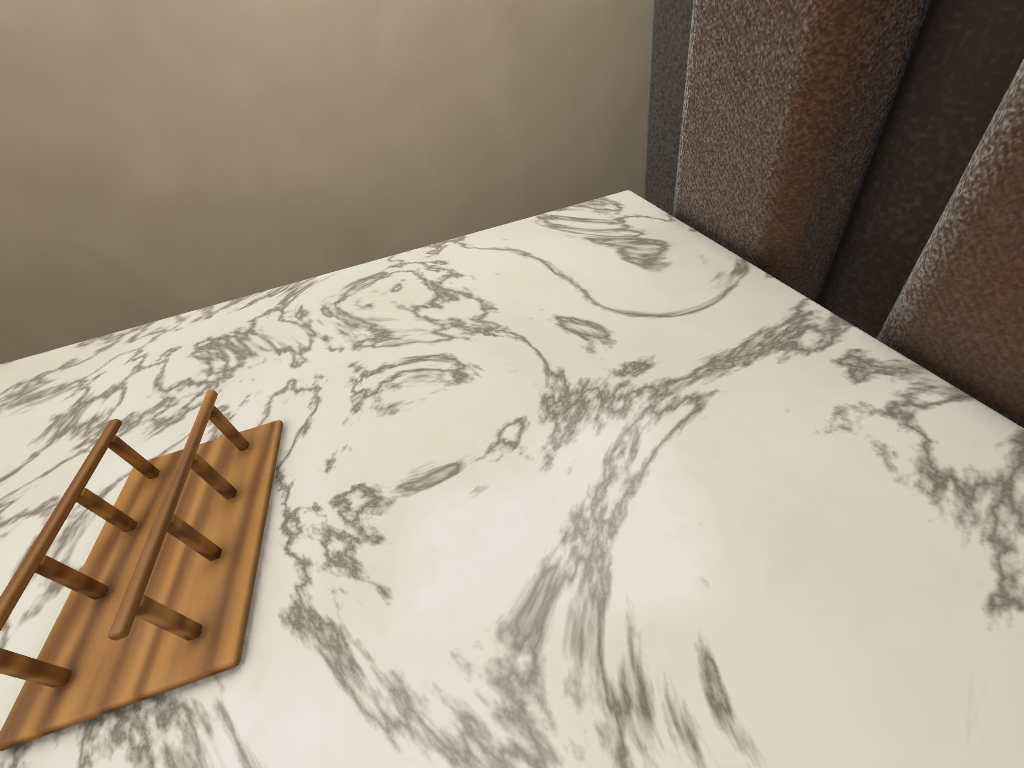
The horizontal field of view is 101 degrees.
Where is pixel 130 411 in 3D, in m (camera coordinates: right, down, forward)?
(-0.554, 0.040, 0.615)

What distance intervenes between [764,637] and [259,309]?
870 millimetres

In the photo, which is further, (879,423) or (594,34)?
(594,34)

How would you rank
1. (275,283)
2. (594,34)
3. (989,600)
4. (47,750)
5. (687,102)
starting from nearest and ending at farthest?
1. (989,600)
2. (47,750)
3. (687,102)
4. (594,34)
5. (275,283)

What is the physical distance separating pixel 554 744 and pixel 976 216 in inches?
21.67

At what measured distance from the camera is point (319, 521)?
0.42m

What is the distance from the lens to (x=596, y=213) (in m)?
0.85

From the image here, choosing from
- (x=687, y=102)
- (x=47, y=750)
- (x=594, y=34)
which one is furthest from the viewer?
(x=594, y=34)

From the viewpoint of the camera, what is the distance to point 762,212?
606 millimetres

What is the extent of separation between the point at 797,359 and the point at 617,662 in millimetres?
380

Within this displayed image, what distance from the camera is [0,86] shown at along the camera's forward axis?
3.335 ft

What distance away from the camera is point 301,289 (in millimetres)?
819

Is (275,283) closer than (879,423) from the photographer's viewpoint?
No

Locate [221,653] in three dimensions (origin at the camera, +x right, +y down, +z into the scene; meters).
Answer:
(-0.231, 0.214, 0.336)

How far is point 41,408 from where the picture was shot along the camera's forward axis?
659 millimetres

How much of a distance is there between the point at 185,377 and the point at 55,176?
1.03m

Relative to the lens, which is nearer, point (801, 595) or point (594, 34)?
point (801, 595)

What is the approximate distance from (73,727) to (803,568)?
0.57 metres

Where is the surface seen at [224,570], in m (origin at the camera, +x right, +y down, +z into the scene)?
(-0.265, 0.172, 0.389)

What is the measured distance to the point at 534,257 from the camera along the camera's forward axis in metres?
0.76

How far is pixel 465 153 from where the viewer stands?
4.534ft

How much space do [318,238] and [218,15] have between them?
57.0cm

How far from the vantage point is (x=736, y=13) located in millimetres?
546
